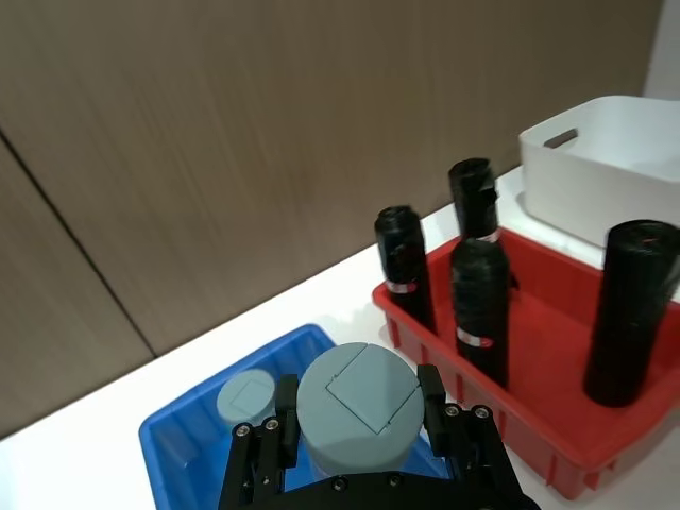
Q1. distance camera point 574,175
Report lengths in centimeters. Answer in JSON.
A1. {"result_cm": 49.7}

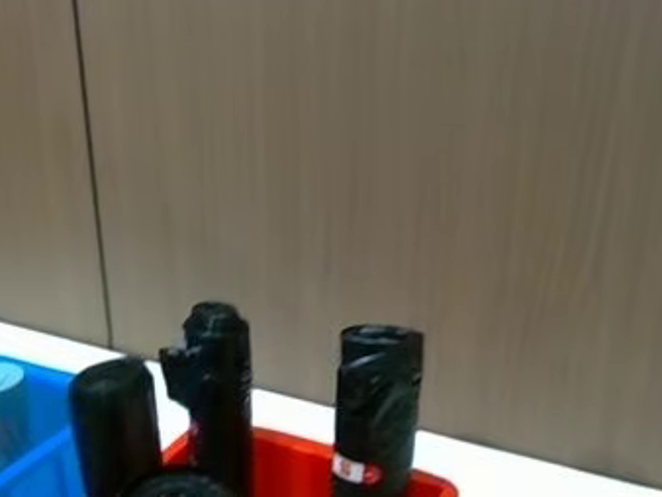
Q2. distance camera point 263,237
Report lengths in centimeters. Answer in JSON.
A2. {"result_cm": 64.7}

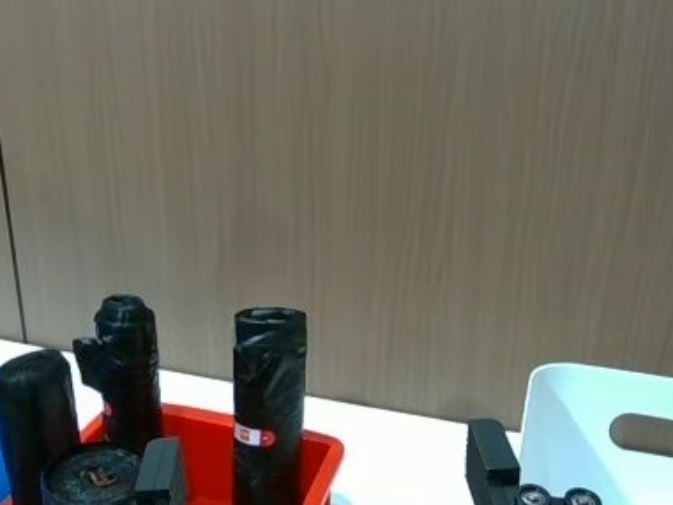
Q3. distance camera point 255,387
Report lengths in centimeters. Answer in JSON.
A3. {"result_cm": 42.5}

